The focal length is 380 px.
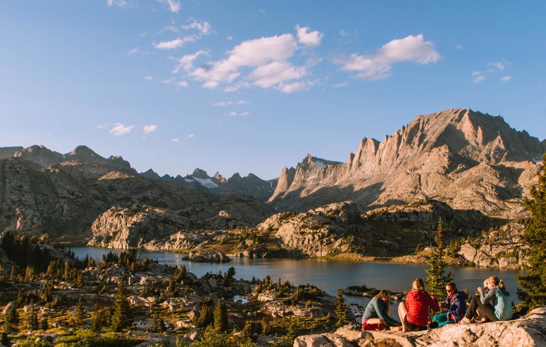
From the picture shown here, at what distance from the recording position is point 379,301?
57.0 ft

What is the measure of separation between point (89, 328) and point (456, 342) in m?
62.7

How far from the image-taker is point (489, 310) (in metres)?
14.9

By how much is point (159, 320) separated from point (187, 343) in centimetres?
3477

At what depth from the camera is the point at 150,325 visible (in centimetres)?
7520

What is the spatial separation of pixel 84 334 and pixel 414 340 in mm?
42735

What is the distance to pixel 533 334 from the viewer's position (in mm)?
11320

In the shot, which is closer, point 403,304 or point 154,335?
point 403,304

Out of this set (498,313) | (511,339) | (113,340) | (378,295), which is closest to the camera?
(511,339)

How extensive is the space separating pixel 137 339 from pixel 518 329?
1469 inches

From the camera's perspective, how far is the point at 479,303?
15.2 meters

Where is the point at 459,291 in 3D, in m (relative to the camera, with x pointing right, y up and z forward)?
(9.17, -5.82, 17.88)

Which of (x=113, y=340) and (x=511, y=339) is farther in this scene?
(x=113, y=340)

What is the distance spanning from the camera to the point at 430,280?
62648 mm

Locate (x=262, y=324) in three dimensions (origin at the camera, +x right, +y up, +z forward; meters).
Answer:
(-1.71, -30.80, 76.71)

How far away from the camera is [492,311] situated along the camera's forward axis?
590 inches

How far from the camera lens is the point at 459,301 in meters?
16.8

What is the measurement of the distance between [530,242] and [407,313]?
3391cm

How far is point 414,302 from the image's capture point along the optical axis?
15.9m

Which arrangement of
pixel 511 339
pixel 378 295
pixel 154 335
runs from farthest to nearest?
pixel 154 335 → pixel 378 295 → pixel 511 339

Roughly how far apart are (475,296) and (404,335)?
149 inches

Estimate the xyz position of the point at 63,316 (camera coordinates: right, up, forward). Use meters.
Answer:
(-43.00, -29.92, 81.78)

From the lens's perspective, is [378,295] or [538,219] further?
[538,219]
